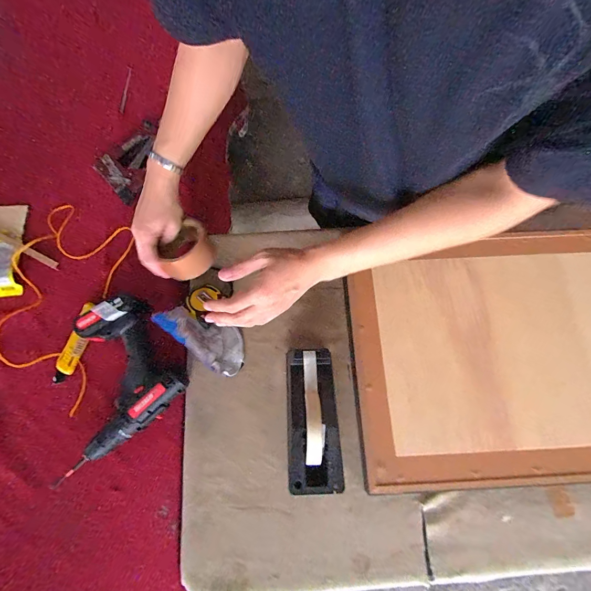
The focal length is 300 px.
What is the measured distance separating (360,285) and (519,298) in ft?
0.987

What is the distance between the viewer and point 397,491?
477 millimetres

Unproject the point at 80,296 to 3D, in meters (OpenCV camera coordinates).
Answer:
(-0.442, 0.002, 0.616)

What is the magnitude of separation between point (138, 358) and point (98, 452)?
0.492ft

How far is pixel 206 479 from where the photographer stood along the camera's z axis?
476mm

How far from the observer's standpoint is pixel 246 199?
1.385m

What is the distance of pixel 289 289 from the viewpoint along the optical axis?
397 mm

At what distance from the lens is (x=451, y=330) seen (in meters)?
0.537

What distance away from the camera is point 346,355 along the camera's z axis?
54.2 cm

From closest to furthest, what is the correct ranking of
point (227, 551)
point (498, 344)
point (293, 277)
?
point (293, 277), point (227, 551), point (498, 344)

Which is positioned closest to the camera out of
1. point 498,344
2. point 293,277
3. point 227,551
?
point 293,277

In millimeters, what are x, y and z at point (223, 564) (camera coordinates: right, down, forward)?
(-107, 402, 447)

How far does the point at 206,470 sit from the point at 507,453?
484 mm

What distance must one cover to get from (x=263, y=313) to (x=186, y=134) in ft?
0.924

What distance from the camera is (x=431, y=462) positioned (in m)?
0.477

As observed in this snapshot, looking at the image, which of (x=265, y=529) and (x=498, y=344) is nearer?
(x=265, y=529)

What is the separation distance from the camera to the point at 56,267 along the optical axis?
1.973 ft

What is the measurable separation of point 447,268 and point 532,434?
12.03 inches

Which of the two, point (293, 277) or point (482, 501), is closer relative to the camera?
point (293, 277)

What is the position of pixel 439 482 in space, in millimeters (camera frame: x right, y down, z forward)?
(229, 296, 475)

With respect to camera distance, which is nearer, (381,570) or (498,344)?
(381,570)

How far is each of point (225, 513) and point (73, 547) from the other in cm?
24.9

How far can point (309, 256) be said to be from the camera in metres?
0.392
